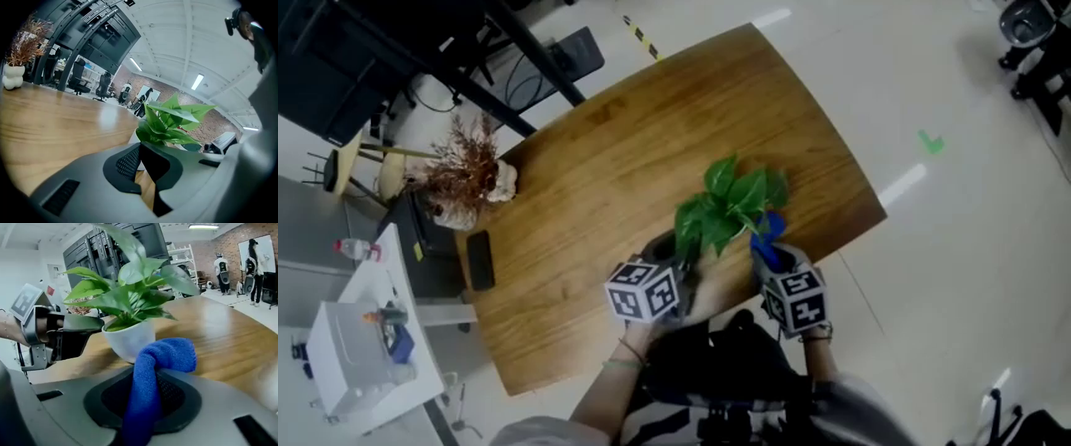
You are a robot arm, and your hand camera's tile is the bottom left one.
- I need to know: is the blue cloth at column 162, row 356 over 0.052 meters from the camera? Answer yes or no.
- yes
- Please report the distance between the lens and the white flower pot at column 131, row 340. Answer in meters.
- 0.146 meters
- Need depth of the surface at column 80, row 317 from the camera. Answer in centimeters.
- 14.8 centimeters
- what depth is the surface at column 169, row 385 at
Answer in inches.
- 2.9 inches
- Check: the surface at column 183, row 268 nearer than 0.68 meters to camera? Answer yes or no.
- no
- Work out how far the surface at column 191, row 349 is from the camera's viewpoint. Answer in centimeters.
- 10.7 centimeters
